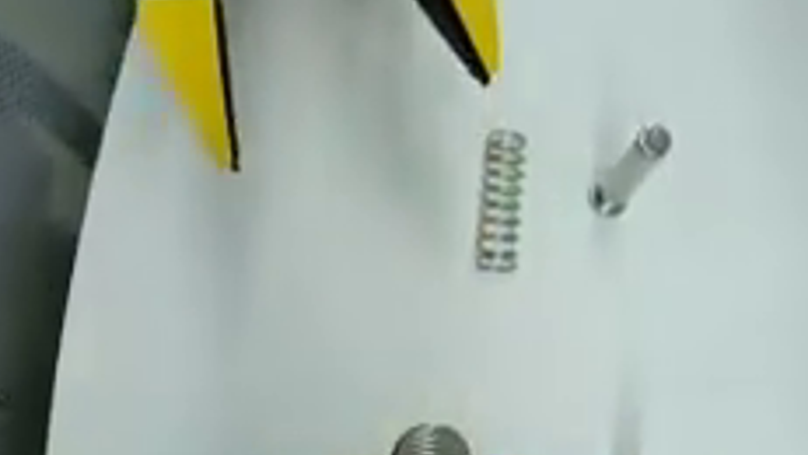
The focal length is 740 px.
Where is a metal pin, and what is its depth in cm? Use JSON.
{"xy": [613, 187], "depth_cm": 25.9}
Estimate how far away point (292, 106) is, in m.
0.29
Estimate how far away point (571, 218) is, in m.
0.28
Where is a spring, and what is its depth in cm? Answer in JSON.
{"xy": [505, 145], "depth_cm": 28.7}
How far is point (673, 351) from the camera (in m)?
0.26
